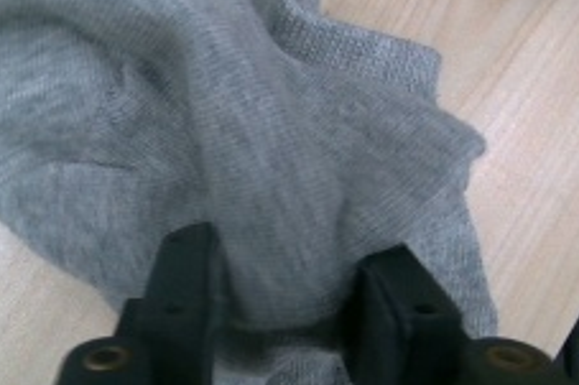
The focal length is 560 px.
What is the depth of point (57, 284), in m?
0.13
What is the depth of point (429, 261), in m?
0.11
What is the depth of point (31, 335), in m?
0.13
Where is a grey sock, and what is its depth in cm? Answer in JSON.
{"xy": [169, 103], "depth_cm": 10.0}
